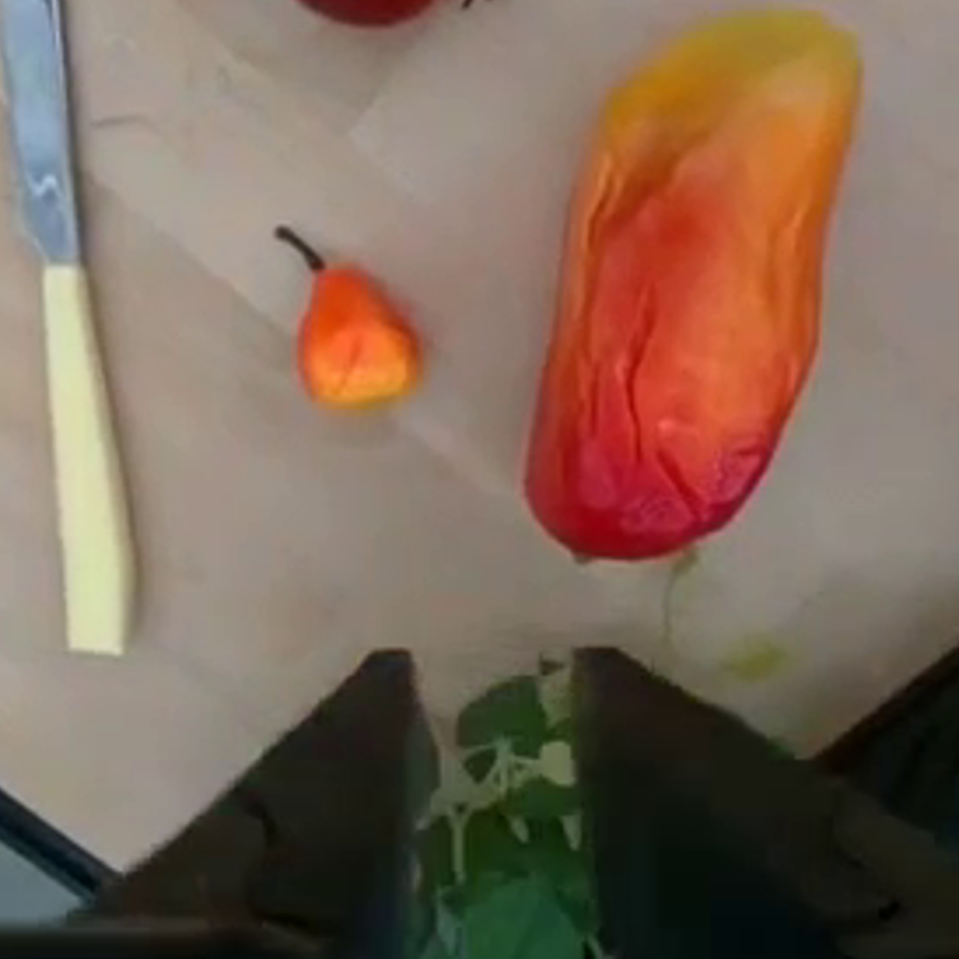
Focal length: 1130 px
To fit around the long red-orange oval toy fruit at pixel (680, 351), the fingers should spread 52 mm.
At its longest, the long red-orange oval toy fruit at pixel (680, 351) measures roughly 114 mm.
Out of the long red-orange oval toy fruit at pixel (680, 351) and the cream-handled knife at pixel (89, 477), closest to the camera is the long red-orange oval toy fruit.
